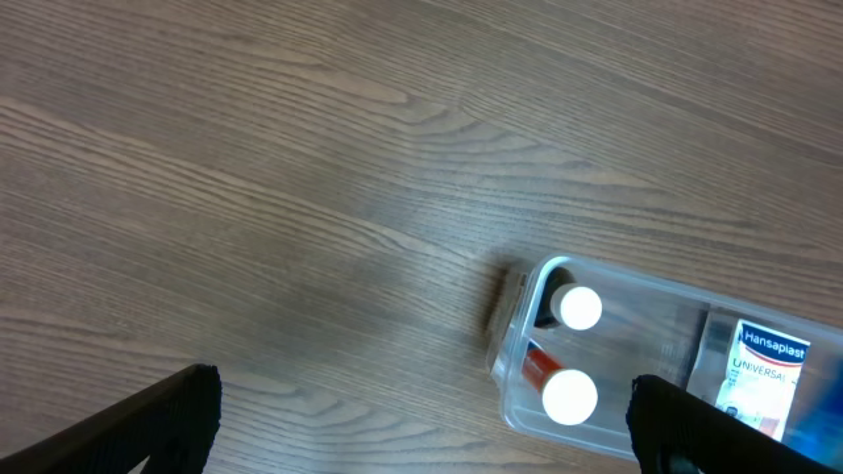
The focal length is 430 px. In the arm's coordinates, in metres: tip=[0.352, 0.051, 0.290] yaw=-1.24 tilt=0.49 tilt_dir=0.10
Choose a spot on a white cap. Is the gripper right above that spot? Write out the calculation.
White cap: at (569, 393)
Where the gripper would land: (383, 280)
Error right in the image ≈ 0.110 m
Error up in the image ≈ -0.058 m
Image right, in the arm's axes = (cos(yaw), sin(yaw)) = (cos(-1.24), sin(-1.24)) = (0.325, -0.946)
Image up, in the arm's axes = (-sin(yaw), cos(yaw)) = (0.946, 0.325)
Move = error right · image right + error up · image up = 0.110 · (0.325, -0.946) + (-0.058) · (0.946, 0.325) = (-0.019, -0.123) m
New position = tip + move = (0.352, 0.051) + (-0.019, -0.123) = (0.333, -0.072) m
Distance to move = √((-0.019)² + (-0.123)²) = 0.124 m
Lined up (within 0.02 m)? 0.124 ≥ 0.02, so no
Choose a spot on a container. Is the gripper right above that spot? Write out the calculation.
Container: at (663, 333)
Where the gripper would land: (383, 280)
Error right in the image ≈ 0.274 m
Error up in the image ≈ -0.053 m
Image right, in the arm's axes = (cos(yaw), sin(yaw)) = (cos(-1.24), sin(-1.24)) = (0.325, -0.946)
Image up, in the arm's axes = (-sin(yaw), cos(yaw)) = (0.946, 0.325)
Move = error right · image right + error up · image up = 0.274 · (0.325, -0.946) + (-0.053) · (0.946, 0.325) = (0.039, -0.276) m
New position = tip + move = (0.352, 0.051) + (0.039, -0.276) = (0.391, -0.225) m
Distance to move = √(0.039² + (-0.276)²) = 0.279 m
Lined up (within 0.02 m)? 0.279 ≥ 0.02, so no
